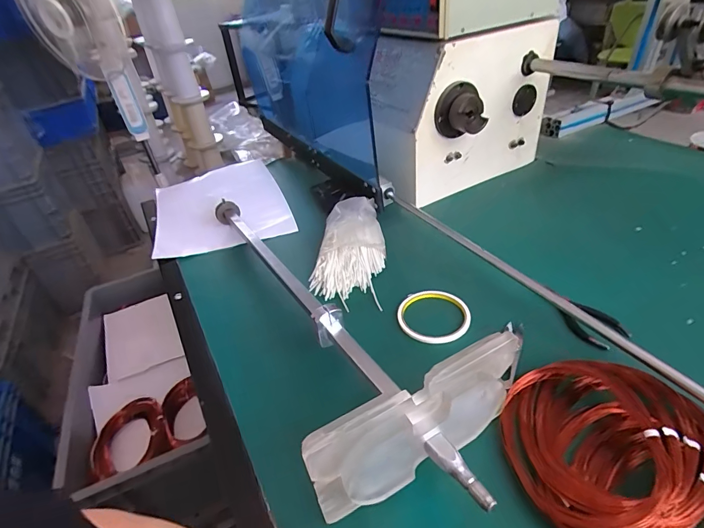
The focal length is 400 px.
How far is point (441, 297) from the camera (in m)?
0.497
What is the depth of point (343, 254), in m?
0.599
